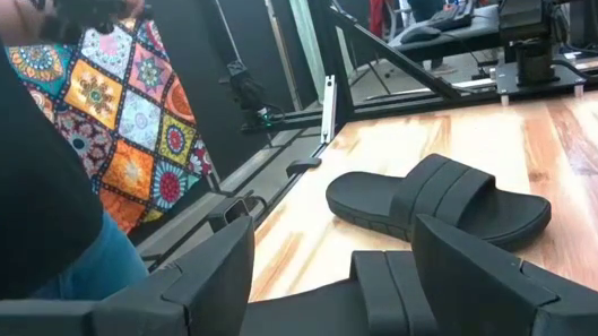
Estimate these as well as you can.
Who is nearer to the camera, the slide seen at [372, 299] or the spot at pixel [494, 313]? The spot at pixel [494, 313].
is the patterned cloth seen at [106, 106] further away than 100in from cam No.
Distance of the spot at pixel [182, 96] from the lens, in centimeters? Around 256.6cm.
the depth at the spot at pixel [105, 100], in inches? Around 81.6in.
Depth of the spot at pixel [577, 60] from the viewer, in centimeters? Around 67.1cm.
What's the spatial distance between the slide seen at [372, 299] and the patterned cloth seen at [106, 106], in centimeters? Around 219.9cm.
